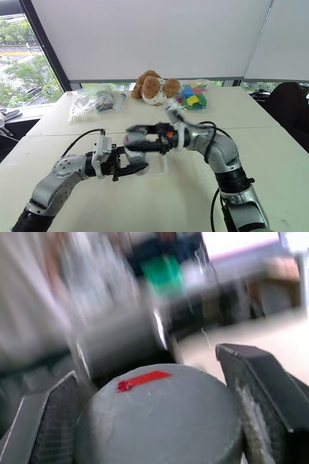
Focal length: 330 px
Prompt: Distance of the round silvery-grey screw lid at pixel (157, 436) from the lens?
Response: It's roughly 8.1 centimetres from the lens.

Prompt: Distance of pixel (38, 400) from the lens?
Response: It's roughly 7.8 centimetres from the lens.

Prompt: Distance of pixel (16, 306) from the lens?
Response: It's roughly 106.2 centimetres from the lens.

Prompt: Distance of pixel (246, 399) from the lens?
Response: It's roughly 7.9 centimetres from the lens.

